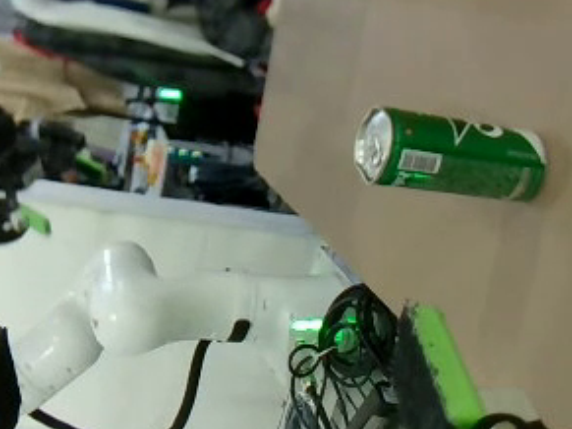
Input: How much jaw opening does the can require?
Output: Around 1.9 inches
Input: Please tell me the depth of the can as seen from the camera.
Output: Around 17.2 inches
